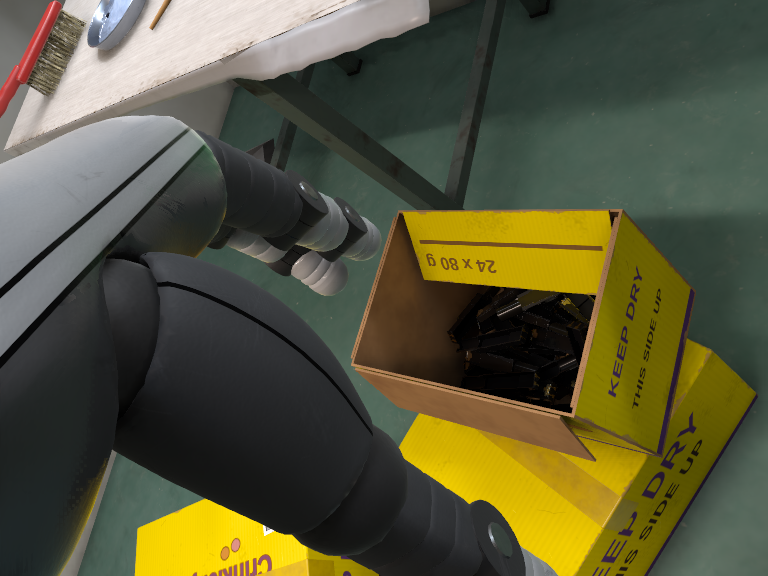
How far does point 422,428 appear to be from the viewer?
1.00m

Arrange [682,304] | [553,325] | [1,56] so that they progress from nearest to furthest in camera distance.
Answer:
[682,304], [553,325], [1,56]

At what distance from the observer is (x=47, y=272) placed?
0.07 metres

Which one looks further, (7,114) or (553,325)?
(7,114)

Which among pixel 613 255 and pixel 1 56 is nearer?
pixel 613 255

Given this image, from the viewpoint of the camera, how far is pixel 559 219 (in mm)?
683

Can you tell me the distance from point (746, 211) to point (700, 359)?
398mm

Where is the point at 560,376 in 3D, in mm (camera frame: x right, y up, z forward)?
(226, -113, 828)

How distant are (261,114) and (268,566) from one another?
1.55m

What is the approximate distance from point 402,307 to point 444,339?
4.16 inches

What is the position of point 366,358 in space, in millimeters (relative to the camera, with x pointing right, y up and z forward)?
(-22, -89, 818)

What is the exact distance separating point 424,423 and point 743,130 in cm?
72.9

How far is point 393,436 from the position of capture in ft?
4.43

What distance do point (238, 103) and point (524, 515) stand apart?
73.67 inches

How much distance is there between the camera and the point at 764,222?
1.02m

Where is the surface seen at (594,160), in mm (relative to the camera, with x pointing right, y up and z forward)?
(411, 249, 1264)

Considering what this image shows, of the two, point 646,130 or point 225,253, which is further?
point 225,253

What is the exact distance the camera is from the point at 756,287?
39.26 inches

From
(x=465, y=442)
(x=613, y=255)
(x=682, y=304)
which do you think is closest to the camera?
(x=613, y=255)

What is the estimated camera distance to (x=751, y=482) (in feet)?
3.00

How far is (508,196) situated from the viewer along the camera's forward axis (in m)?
1.37

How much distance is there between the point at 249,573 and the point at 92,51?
0.90 meters

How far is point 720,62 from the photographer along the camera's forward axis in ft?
3.82
